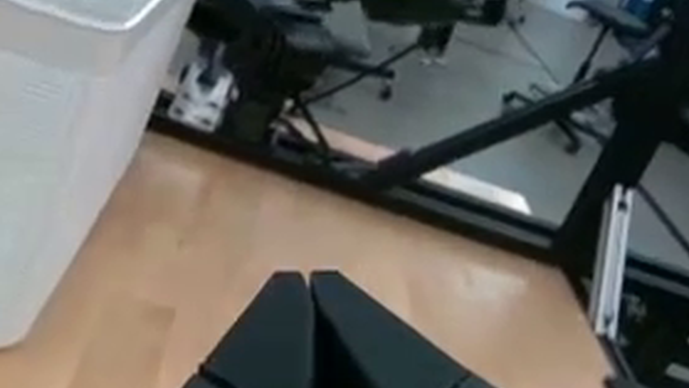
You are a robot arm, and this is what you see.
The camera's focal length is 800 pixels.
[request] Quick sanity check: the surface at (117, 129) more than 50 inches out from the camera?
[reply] no
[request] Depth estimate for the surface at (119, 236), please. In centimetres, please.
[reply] approximately 61.2 centimetres
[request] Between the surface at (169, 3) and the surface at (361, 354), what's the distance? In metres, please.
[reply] approximately 0.436 metres
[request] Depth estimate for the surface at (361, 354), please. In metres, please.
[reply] approximately 0.082 metres
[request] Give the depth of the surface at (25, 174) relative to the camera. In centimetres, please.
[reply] approximately 38.7 centimetres
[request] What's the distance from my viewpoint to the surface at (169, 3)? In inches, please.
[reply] approximately 18.9 inches
